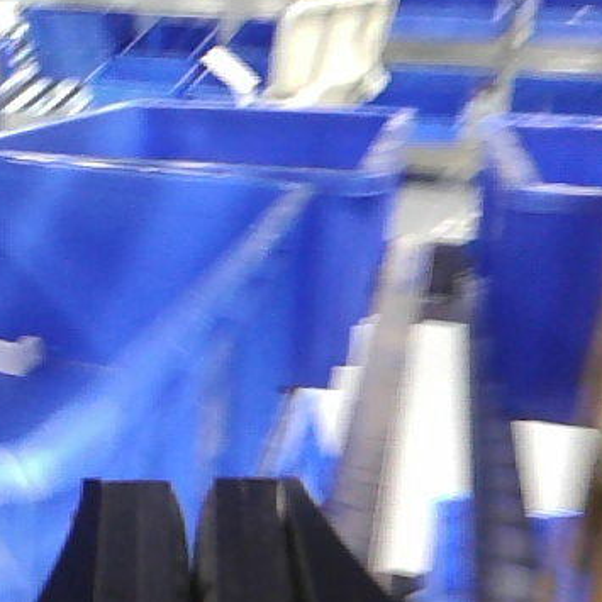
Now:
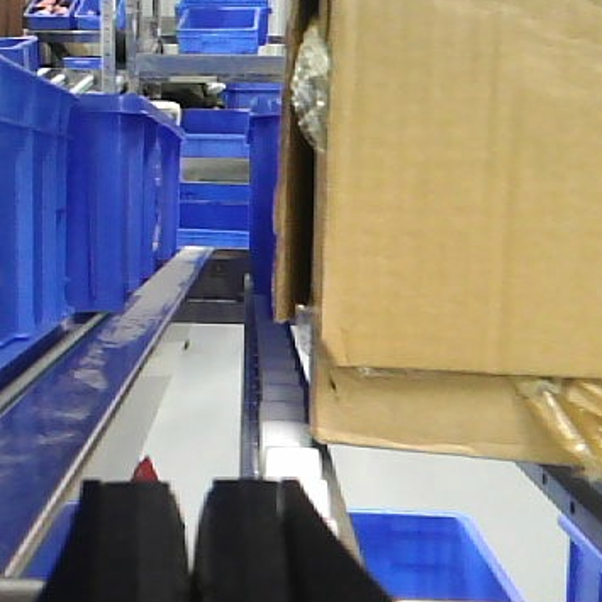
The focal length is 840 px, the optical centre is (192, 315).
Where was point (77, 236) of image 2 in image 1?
[294, 320]
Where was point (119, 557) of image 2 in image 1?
on the gripper
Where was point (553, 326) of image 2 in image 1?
out of view
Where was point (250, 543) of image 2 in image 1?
on the gripper
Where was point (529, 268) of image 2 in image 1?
out of view
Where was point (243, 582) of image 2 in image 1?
on the gripper
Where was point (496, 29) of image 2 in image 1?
out of view
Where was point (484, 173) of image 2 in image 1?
out of view
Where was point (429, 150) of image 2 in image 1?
out of view
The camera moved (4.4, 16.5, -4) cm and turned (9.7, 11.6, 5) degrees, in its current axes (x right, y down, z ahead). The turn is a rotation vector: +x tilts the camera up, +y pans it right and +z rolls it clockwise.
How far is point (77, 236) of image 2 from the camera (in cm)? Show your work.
In image 1: (294, 320)
Lens distortion: small
Without the rotation = (294, 320) rotated by (-9.7, -11.6, -5) degrees = (130, 462)
Shift in y = 462 − 236 = 226 px
Pixels from centre = 462 − 315 = 147 px
Depth = (focal length × move down − pixels from centre × move ahead) / shift = (840 × 16.5 − 147 × (-4)) / 226 = (13860 − (-588)) / 226 = 14448 / 226 = 63.9 cm
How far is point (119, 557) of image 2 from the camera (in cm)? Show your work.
In image 1: it moves with the camera, so can't triangulate
Depth ≈ 9.3 cm
